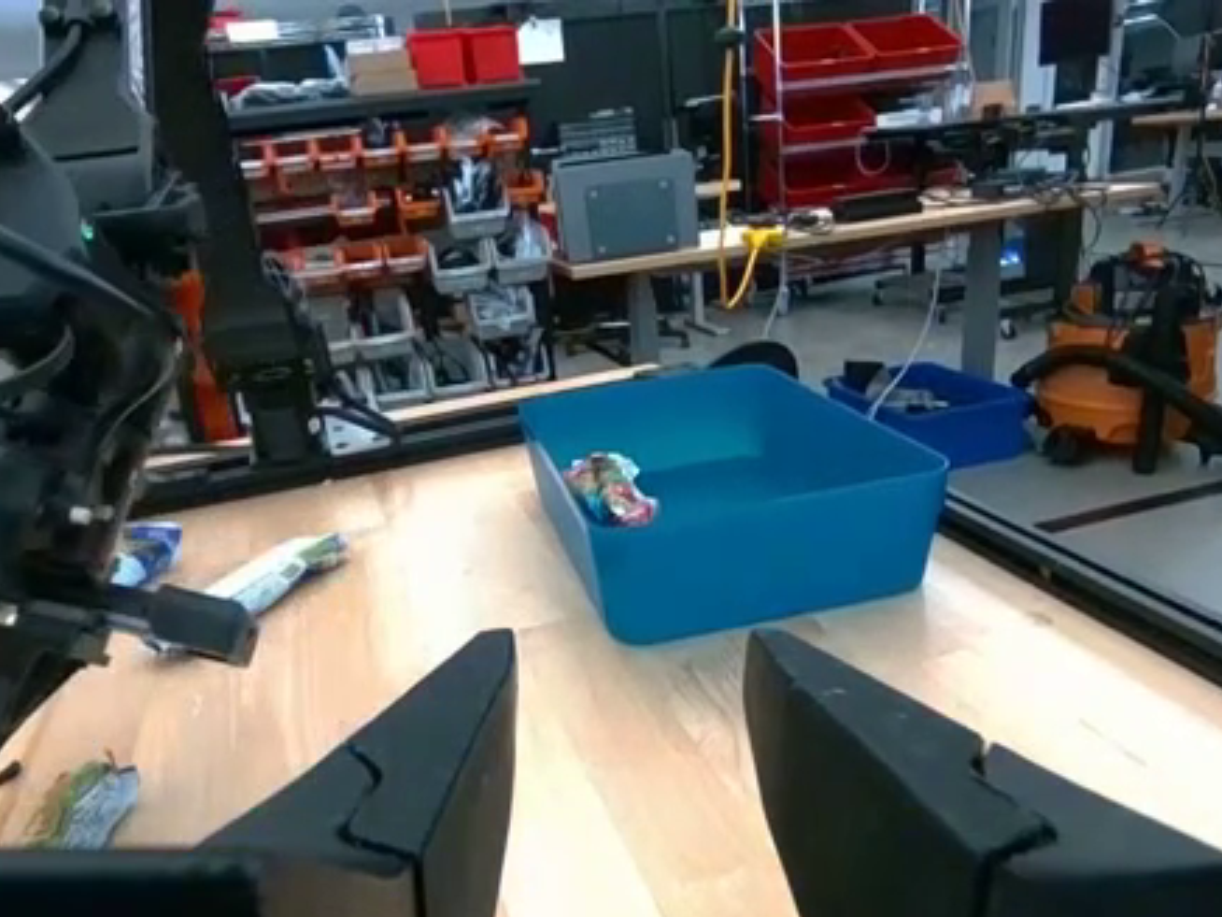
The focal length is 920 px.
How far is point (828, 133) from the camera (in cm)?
355.9
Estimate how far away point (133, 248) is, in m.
0.360
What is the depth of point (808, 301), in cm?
372.5
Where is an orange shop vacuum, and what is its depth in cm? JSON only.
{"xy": [1122, 379], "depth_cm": 237.8}
